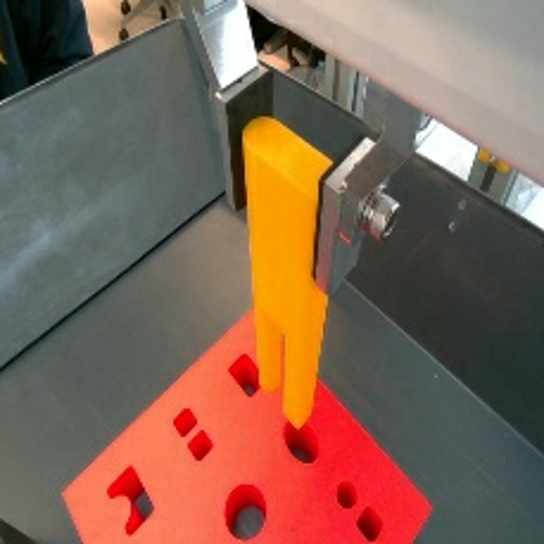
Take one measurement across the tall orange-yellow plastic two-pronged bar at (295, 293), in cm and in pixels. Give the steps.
True span ≈ 13.8 cm
Edges: (284, 128), (304, 424)
Span in the image = sqrt((304 - 284)^2 + (424 - 128)^2) = 297 px
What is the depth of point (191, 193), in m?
0.558
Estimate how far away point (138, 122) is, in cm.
52.8
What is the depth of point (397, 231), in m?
0.404
